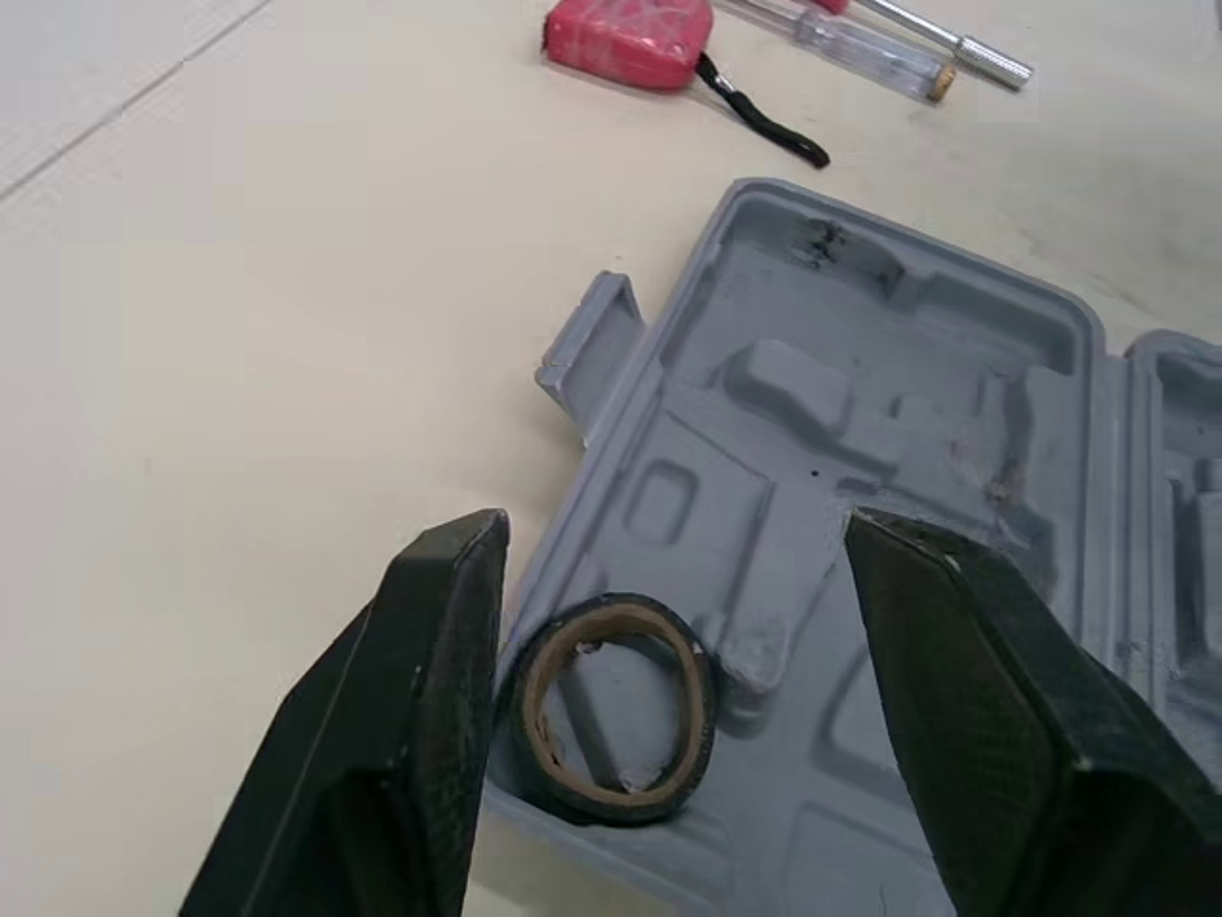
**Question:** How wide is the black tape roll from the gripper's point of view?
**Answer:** 1.6in

